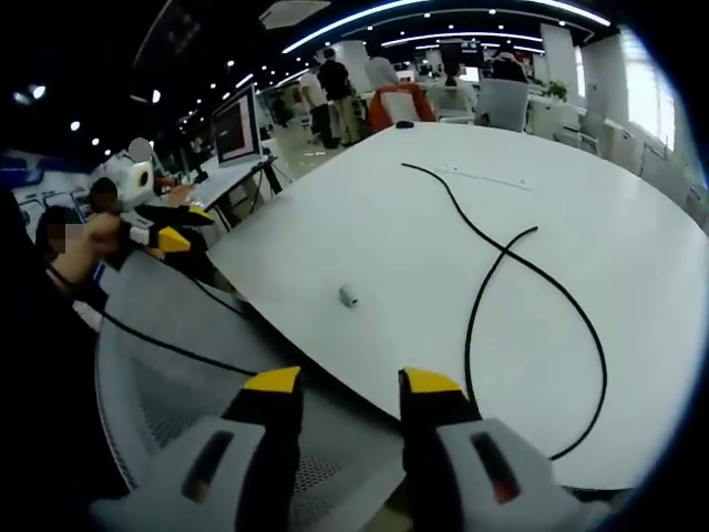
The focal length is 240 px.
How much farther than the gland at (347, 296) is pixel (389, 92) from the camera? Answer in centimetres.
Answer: 153.3 cm
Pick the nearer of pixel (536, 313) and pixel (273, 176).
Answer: Pixel (536, 313)
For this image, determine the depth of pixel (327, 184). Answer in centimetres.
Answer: 69.5 cm
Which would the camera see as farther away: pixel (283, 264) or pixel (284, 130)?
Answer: Pixel (284, 130)
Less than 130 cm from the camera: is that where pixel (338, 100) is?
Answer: No
